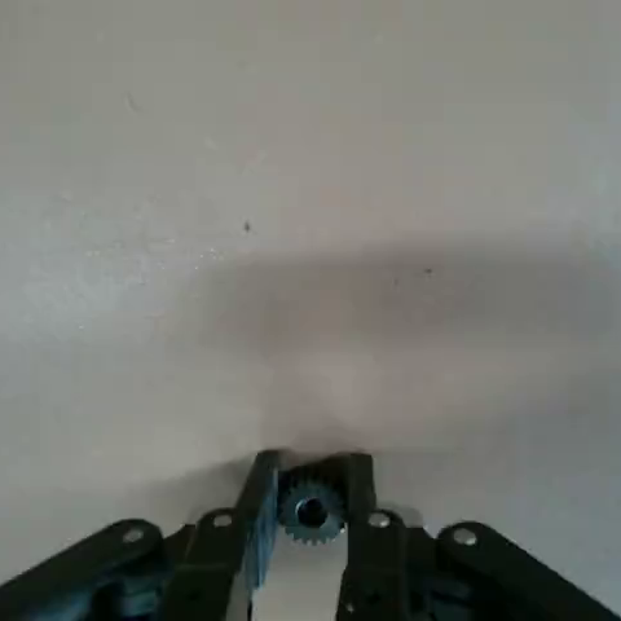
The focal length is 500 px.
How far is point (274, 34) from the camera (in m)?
0.151
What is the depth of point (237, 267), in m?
0.156
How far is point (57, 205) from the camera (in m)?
0.153
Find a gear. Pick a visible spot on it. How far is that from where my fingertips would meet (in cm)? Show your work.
Where the fingertips would meet: pixel (315, 480), depth ≈ 15.6 cm
Gear: pixel (309, 503), depth ≈ 15.5 cm
Forward = object depth - fingertip depth = 15.5 - 15.6 = -0.1 cm
Right of the fingertips ≈ -0.2 cm
Down from the fingertips ≈ 0.7 cm
Distance = sqrt(forward^2 + right^2 + down^2) = sqrt((-0.1)^2 + (-0.2)^2 + 0.7^2) = 0.7 cm
